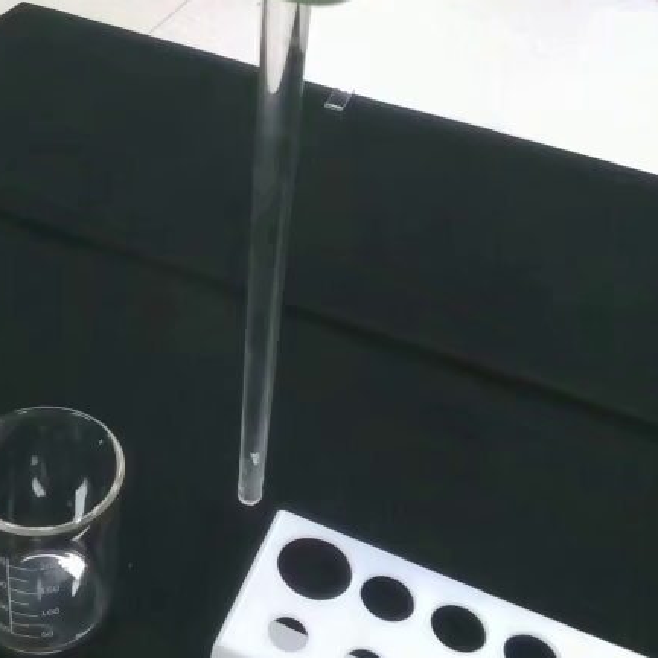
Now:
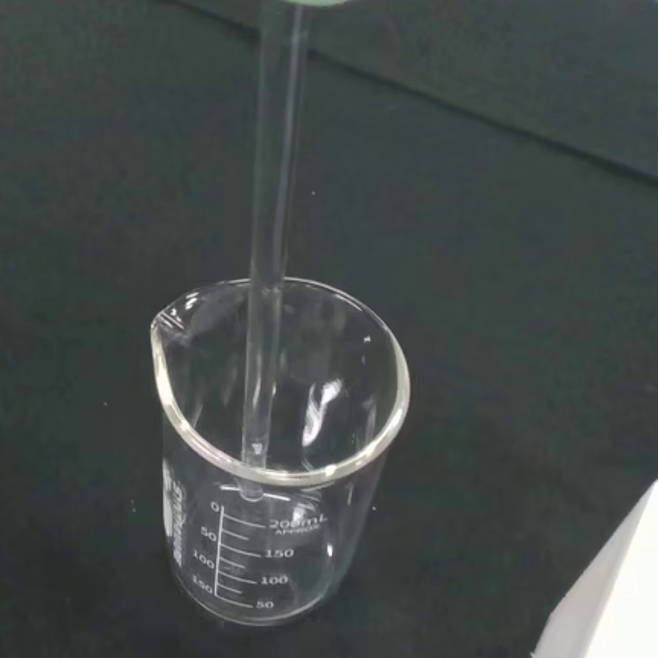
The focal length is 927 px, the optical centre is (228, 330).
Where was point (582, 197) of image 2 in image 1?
[278, 330]
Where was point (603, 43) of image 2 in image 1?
[297, 215]
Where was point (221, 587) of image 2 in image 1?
[15, 624]
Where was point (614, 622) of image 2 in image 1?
[245, 595]
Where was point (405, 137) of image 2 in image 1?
[153, 295]
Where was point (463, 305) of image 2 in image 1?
[194, 414]
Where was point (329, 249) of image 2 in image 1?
[97, 381]
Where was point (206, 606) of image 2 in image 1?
[8, 645]
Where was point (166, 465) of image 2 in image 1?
out of view
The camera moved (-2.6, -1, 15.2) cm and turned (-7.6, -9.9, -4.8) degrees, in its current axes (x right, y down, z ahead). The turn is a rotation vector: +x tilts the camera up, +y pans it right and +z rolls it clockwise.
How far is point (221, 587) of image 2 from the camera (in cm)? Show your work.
In image 1: (15, 624)
Lens distortion: small
Without the rotation = (15, 624) rotated by (7.6, 9.9, 4.8) degrees = (165, 477)
Shift in y = 477 - 587 = -110 px
Pixels from centre = 477 - 330 = 147 px
Depth = (focal length * move down - pixels from centre * move ahead) / shift = (927 * (-1) - 147 * 15.2) / (-110) = (-927 - 2234.4) / (-110) = -3161.4 / (-110) = 28.7 cm
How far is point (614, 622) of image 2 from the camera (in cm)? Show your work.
In image 1: (245, 595)
Lens distortion: small
Without the rotation = (245, 595) rotated by (7.6, 9.9, 4.8) degrees = (387, 476)
Shift in x = 387 - 614 = -227 px
Pixels from centre = 387 - 228 = 159 px
Depth = (focal length * move right - pixels from centre * move ahead) / shift = (927 * (-2.6) - 159 * 15.2) / (-227) = (-2410.2 - 2416.8) / (-227) = -4827 / (-227) = 21.3 cm
